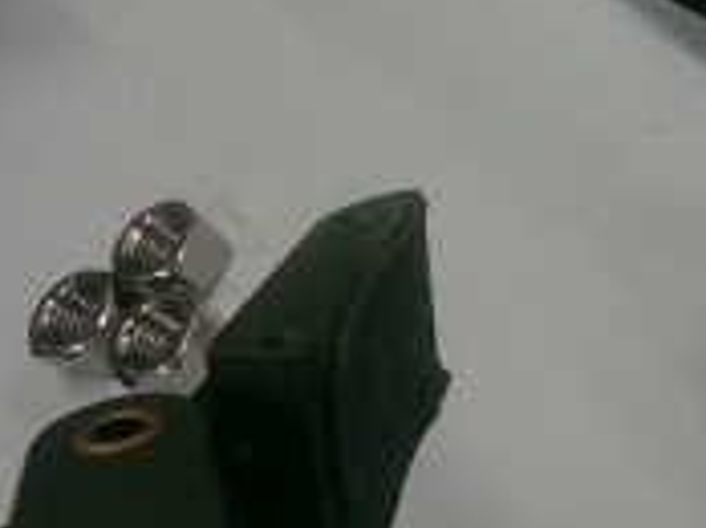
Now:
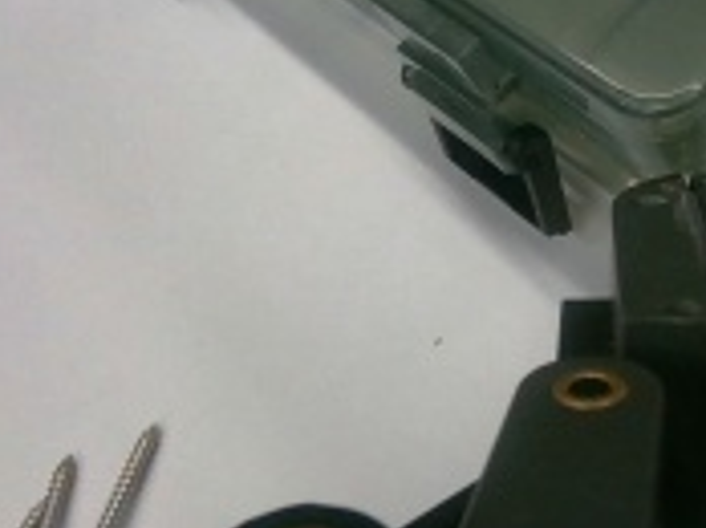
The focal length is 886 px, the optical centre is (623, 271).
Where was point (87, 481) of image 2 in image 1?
hidden
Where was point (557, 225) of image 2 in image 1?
out of view
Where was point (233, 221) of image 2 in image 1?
[481, 60]
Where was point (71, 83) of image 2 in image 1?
out of view
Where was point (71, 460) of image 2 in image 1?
hidden
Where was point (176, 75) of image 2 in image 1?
out of view
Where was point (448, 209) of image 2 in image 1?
[664, 41]
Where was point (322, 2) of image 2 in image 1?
out of view
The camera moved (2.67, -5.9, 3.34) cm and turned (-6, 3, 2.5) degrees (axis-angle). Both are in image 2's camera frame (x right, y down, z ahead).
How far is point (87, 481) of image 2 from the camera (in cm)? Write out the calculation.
In image 1: hidden, so can't triangulate
Depth by eye ≈ 14.9 cm
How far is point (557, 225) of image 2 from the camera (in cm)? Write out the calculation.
In image 1: out of view, so can't triangulate
Depth by eye ≈ 13.8 cm
